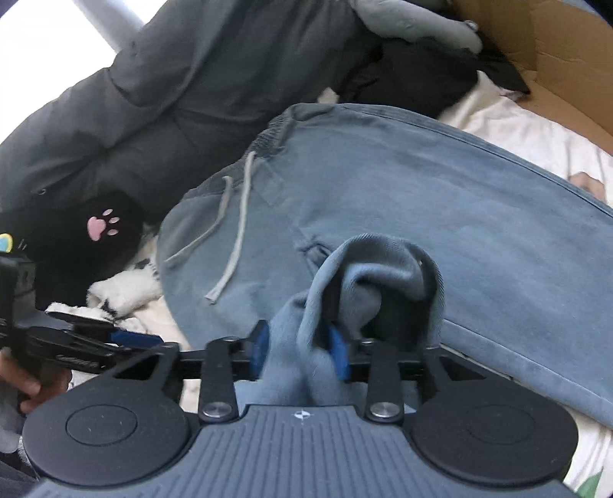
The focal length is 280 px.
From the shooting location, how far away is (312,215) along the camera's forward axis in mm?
396

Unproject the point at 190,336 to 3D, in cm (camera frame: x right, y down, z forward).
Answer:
(-16.3, 9.4, 37.3)

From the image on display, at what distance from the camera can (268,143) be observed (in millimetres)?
518

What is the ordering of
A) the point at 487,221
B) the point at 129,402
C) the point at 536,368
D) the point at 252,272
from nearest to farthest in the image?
the point at 129,402, the point at 536,368, the point at 487,221, the point at 252,272

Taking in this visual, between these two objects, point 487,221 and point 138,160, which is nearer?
point 487,221

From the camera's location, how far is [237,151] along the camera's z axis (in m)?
0.54

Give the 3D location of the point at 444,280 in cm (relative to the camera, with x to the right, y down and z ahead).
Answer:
(13.2, 1.0, 25.9)

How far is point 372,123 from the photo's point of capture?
1.432 feet

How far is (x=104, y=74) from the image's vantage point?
0.38 m

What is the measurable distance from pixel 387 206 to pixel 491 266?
0.15 metres

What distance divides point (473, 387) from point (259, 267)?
0.36 metres

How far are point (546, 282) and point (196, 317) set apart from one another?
1.418ft

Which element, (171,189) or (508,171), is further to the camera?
(171,189)

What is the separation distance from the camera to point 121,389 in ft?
0.19

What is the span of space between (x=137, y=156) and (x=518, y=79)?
748 mm

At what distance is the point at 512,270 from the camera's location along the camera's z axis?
227 mm

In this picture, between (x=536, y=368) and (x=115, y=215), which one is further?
(x=115, y=215)

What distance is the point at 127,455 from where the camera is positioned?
0.128 ft

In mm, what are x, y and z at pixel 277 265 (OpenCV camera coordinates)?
(-41, -5, 388)

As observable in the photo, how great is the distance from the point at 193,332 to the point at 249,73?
1.598ft

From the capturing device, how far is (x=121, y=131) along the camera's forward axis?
439 millimetres

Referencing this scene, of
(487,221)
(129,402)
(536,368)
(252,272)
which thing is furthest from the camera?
(252,272)

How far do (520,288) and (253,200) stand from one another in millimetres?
424
